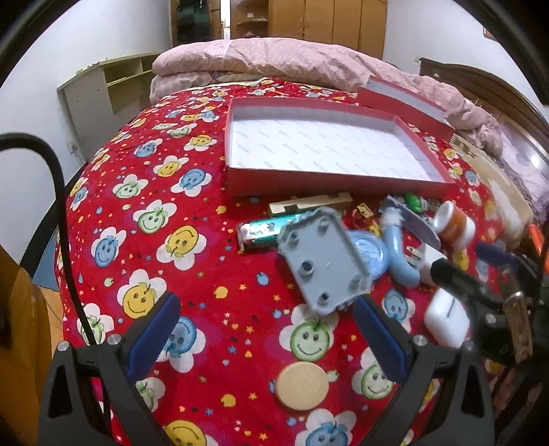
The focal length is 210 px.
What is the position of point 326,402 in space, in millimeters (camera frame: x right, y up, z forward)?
(37, -103, 94)

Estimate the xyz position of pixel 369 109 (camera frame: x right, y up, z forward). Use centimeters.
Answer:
(16.8, 20.1, 26.6)

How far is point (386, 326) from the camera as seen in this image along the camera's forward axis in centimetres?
7.5

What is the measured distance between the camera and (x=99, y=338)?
10.3 centimetres

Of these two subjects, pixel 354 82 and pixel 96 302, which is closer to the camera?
pixel 96 302

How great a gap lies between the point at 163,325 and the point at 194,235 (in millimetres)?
85

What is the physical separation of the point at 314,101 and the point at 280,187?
0.614 feet

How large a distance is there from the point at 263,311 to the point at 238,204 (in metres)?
0.094

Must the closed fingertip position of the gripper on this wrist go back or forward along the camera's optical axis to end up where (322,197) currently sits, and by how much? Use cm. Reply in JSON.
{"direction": "forward", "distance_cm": 4.5}

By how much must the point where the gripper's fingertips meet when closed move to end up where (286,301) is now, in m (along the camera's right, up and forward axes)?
(0.014, -0.010, 0.005)

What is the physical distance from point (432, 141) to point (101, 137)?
5.248 ft

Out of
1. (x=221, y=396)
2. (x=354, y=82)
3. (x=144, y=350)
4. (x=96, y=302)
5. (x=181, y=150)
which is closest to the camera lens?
(x=144, y=350)

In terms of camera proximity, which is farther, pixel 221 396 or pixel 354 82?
pixel 354 82

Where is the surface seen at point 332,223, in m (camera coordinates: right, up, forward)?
(0.047, 0.008, 0.144)

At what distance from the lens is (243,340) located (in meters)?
0.120

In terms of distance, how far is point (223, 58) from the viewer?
1.818 feet

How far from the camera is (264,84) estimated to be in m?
0.466

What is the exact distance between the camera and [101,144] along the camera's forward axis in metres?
0.966

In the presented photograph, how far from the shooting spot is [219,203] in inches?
7.16

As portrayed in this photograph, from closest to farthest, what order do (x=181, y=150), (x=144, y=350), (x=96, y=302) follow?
1. (x=144, y=350)
2. (x=96, y=302)
3. (x=181, y=150)

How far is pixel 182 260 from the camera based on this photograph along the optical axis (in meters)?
0.149

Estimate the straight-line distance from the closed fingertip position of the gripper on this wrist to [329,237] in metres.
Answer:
0.056

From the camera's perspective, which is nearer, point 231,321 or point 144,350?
point 144,350

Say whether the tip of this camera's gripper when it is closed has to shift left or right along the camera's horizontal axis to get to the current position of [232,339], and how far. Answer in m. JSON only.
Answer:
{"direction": "left", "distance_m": 0.021}

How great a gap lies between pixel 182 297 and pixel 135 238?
0.069 m

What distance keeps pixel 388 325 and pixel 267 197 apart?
0.467 feet

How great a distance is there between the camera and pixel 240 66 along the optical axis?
578 mm
